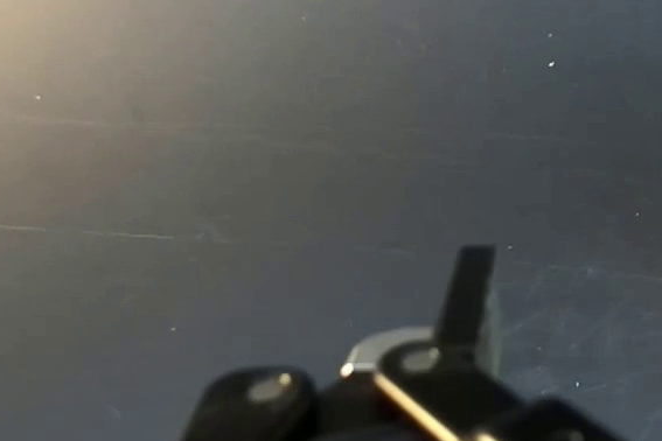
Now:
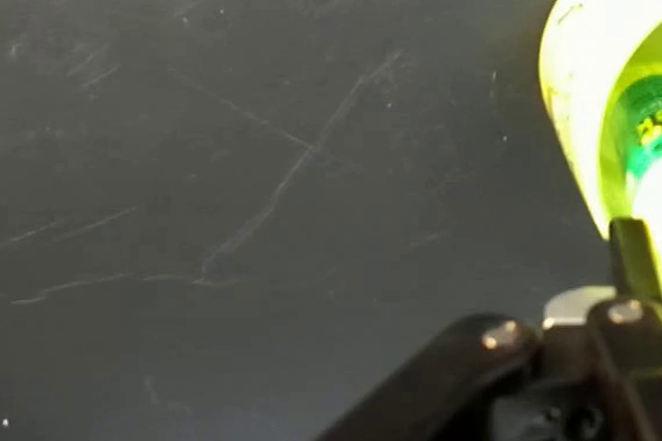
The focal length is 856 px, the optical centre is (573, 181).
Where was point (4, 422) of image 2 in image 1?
out of view
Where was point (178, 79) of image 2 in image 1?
out of view
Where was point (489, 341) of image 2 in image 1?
on the gripper
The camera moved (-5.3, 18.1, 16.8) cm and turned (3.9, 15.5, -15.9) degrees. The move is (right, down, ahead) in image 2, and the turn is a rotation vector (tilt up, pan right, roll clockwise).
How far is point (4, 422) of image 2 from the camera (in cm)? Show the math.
Match in image 1: out of view, so can't triangulate
Estimated depth ~ 30.0 cm
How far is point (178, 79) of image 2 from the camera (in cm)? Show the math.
Match in image 1: out of view, so can't triangulate
Estimated depth ~ 26.8 cm
